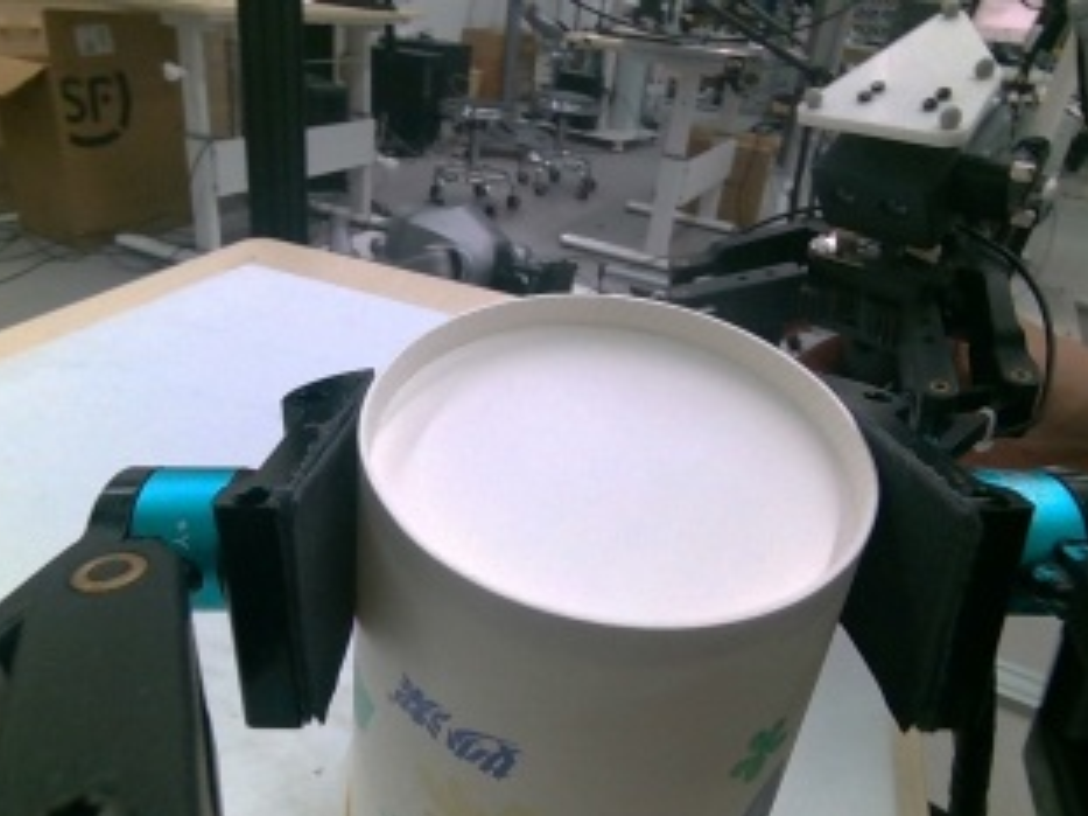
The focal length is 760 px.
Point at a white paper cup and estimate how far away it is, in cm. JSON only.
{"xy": [624, 485], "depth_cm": 8.4}
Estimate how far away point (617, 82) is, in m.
4.219
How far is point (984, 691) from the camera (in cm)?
7.8
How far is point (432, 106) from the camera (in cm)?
370.0
